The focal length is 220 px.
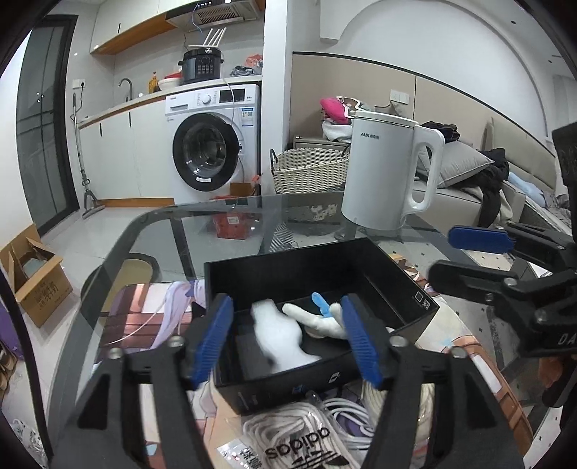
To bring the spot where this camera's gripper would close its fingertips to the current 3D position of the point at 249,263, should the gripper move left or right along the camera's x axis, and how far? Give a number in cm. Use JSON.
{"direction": "left", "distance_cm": 3.5}

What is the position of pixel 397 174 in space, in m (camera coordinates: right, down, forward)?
(0.201, -0.120, 0.358)

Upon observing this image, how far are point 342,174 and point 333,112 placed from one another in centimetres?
53.9

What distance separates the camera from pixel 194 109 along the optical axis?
3.470ft

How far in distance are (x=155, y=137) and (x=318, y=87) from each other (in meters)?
1.270

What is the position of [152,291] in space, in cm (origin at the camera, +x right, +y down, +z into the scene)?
(-17.8, 6.8, 24.8)

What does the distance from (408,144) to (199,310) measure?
1.313ft

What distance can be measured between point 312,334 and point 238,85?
128.3 cm

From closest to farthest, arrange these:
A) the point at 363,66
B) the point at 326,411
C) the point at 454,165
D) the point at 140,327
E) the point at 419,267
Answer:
the point at 326,411
the point at 140,327
the point at 419,267
the point at 454,165
the point at 363,66

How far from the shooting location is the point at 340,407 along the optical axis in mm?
136

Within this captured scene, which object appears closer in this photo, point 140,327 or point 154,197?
point 140,327

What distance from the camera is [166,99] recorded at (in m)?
1.027

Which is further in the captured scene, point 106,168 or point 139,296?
point 106,168

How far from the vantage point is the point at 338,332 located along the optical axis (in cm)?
19.4

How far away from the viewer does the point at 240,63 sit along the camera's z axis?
1.307m

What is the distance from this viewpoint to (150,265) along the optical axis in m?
0.302

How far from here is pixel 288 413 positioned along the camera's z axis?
11.5 cm

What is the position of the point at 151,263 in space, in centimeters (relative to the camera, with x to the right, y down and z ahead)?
(-21.8, 3.8, 30.5)

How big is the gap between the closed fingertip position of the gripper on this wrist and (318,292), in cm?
12.8

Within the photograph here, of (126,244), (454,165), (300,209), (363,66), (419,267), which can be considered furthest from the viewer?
(363,66)

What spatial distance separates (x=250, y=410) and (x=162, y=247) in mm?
316

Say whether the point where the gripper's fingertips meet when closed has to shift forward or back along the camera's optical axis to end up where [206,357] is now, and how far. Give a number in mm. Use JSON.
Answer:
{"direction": "back", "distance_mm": 58}

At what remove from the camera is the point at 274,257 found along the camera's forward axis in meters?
0.209

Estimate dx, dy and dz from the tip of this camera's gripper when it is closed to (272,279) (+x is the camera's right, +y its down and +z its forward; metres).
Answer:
(-0.015, 0.005, 0.090)

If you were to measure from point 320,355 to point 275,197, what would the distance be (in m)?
0.422

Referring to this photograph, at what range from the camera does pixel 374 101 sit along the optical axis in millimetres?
1417

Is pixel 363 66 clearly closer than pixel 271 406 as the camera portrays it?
No
